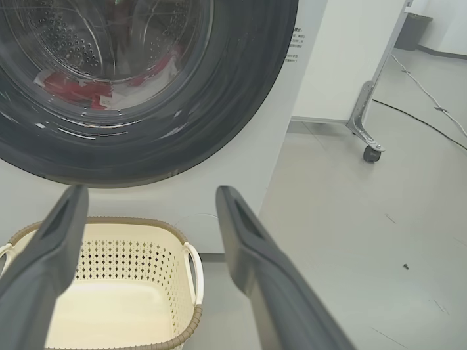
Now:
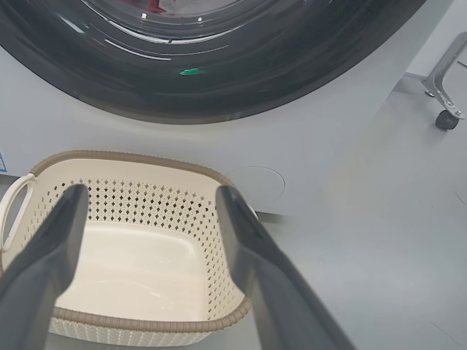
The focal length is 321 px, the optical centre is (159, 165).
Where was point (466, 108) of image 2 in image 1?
[386, 142]
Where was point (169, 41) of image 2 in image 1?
[112, 126]
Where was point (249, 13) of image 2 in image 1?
[166, 100]
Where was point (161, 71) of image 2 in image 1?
[106, 149]
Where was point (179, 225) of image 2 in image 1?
[143, 274]
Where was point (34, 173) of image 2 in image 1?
[11, 242]
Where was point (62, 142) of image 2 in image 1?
[35, 214]
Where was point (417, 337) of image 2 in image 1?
[366, 345]
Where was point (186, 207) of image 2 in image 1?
[147, 256]
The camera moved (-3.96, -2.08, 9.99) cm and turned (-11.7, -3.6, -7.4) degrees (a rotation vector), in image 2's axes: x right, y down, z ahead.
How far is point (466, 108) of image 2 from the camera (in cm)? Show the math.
Same point in image 1: (386, 142)
Lens distortion: too large to triangulate
Depth by eye ≈ 105.1 cm
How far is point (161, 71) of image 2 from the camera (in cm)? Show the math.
Same point in image 1: (106, 149)
Lens distortion: small
Without the rotation = (106, 149) rotated by (11.7, 3.6, 7.4) degrees = (132, 77)
Parallax in x = 132 - 161 = -29 px
Pixels from centre = 132 - 159 = -27 px
Depth = (focal length · move right - pixels from centre · move ahead) / parallax = (321 · (-3.96) - (-27) · 9.99) / (-29) = (-1271.16 - (-269.73)) / (-29) = -1001.43 / (-29) = 34.5 cm
